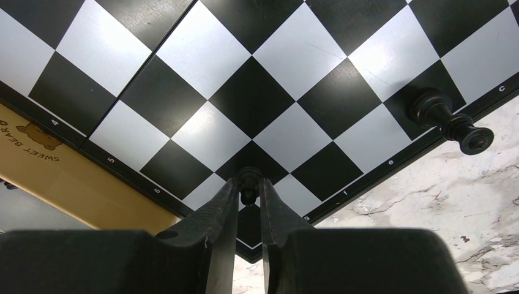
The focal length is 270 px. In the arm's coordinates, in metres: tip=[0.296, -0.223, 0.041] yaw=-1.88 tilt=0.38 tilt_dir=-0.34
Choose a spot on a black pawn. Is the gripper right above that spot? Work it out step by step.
Black pawn: pixel (249, 176)
Going straight down, the gripper lands at: (249, 180)
Gap right in the picture ≈ 0.000 m
Gap up in the picture ≈ 0.003 m
Picture right, in the arm's axes = (cos(yaw), sin(yaw)) = (cos(-1.88), sin(-1.88)) = (-0.304, -0.953)
Picture up, in the arm's axes = (-sin(yaw), cos(yaw)) = (0.953, -0.304)
Move = gap right × picture right + gap up × picture up = 0.000 × (-0.304, -0.953) + 0.003 × (0.953, -0.304) = (0.003, -0.001) m
Goal = tip + move = (0.296, -0.223) + (0.003, -0.001) = (0.299, -0.224) m
Distance to move = √(0.003² + (-0.001)²) = 0.003 m
Lined up (within 0.02 m)? 0.003 < 0.02, so yes
